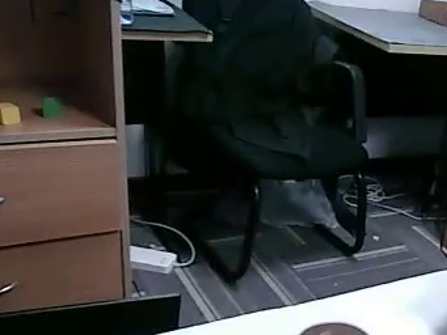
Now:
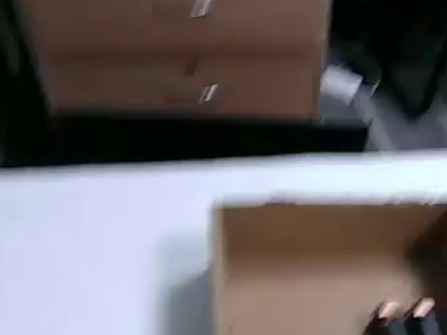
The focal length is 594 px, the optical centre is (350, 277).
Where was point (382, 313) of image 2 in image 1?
out of view
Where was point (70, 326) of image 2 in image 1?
out of view
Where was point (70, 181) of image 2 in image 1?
out of view
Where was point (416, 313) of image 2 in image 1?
out of view
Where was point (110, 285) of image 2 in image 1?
out of view
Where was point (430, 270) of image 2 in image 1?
out of view
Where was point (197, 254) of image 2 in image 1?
out of view
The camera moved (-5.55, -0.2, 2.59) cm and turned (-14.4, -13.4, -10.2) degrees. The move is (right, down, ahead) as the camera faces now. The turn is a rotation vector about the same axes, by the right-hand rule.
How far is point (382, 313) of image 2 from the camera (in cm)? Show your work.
Match in image 1: out of view, so can't triangulate
Estimated depth ≈ 32.2 cm
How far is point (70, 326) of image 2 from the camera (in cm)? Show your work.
Match in image 1: out of view, so can't triangulate
Estimated depth ≈ 29.4 cm
